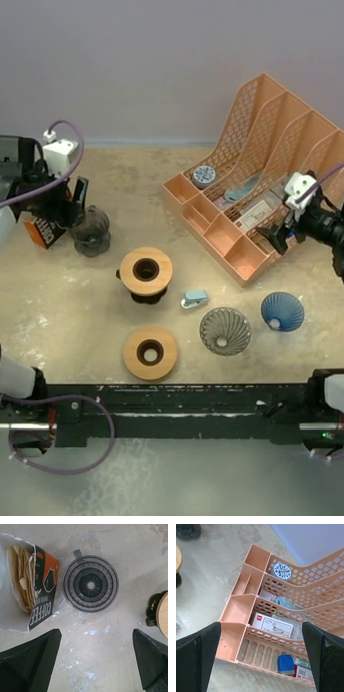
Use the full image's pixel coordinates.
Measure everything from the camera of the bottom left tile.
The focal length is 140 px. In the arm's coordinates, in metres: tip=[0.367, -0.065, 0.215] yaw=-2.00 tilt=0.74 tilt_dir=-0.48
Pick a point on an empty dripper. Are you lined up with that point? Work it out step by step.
Empty dripper: at (90, 586)
Where the gripper would land if it went straight down: (94, 611)
Error right in the picture ≈ -0.010 m
Error up in the picture ≈ 0.063 m
Picture right, in the arm's axes = (cos(yaw), sin(yaw)) = (cos(-2.00), sin(-2.00)) = (-0.416, -0.909)
Picture up, in the arm's axes = (-sin(yaw), cos(yaw)) = (0.909, -0.416)
Move = error right × picture right + error up × picture up = -0.010 × (-0.416, -0.909) + 0.063 × (0.909, -0.416) = (0.061, -0.017) m
Goal = tip + move = (0.367, -0.065) + (0.061, -0.017) = (0.428, -0.082) m
Distance to move = √(0.061² + (-0.017)²) = 0.063 m
Lined up (within 0.02 m)? 0.063 ≥ 0.02, so no
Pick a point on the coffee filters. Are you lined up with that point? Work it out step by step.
Coffee filters: at (20, 573)
Where the gripper would land if it went straight down: (94, 611)
Error right in the picture ≈ -0.119 m
Error up in the picture ≈ 0.075 m
Picture right, in the arm's axes = (cos(yaw), sin(yaw)) = (cos(-2.00), sin(-2.00)) = (-0.416, -0.909)
Picture up, in the arm's axes = (-sin(yaw), cos(yaw)) = (0.909, -0.416)
Move = error right × picture right + error up × picture up = -0.119 × (-0.416, -0.909) + 0.075 × (0.909, -0.416) = (0.118, 0.077) m
Goal = tip + move = (0.367, -0.065) + (0.118, 0.077) = (0.485, 0.012) m
Distance to move = √(0.118² + 0.077²) = 0.141 m
Lined up (within 0.02 m)? 0.141 ≥ 0.02, so no
